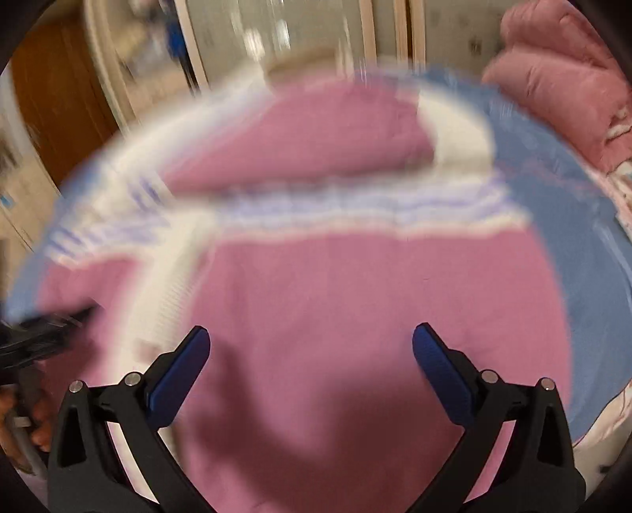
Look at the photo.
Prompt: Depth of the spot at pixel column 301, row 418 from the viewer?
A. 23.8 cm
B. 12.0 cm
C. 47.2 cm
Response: B. 12.0 cm

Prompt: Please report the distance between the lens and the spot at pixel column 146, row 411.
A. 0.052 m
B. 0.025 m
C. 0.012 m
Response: A. 0.052 m

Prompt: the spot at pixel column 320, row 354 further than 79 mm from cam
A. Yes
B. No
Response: A. Yes

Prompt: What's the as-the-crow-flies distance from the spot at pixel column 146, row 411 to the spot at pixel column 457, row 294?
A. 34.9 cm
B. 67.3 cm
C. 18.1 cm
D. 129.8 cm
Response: C. 18.1 cm

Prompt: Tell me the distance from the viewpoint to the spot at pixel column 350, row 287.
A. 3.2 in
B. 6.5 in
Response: B. 6.5 in

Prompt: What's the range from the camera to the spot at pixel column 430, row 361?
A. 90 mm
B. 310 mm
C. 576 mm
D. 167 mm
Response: A. 90 mm

